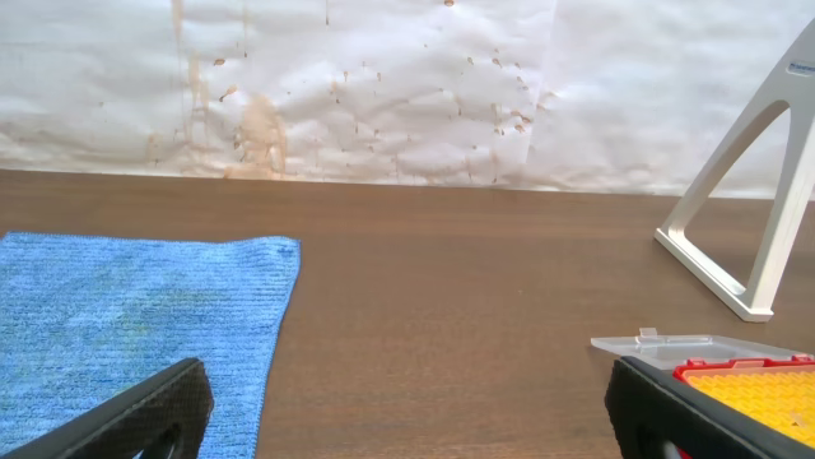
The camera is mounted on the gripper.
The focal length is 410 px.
Question: For the shortest reach from an image edge to the tip box at (754, 388), should the arm enter from the right or left edge?
(1) left
(2) right
Answer: (2)

Question: Laying a cloth over one half of the frame, left or right, which half leaves the part of the tip box at (754, 388) covered?
(1) right
(2) left
Answer: (1)

